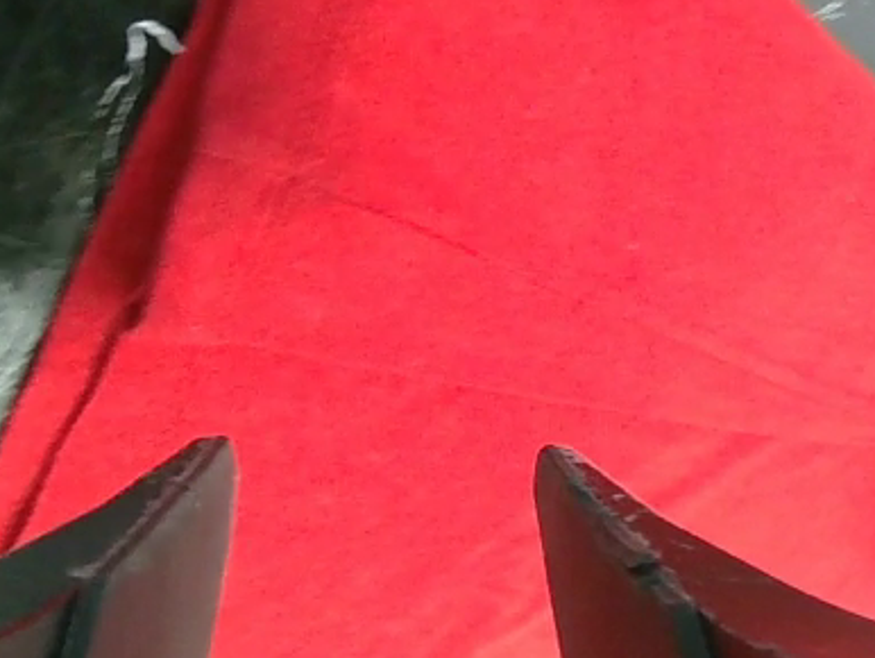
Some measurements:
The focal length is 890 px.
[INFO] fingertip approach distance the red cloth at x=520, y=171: 8.1cm
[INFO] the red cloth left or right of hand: right
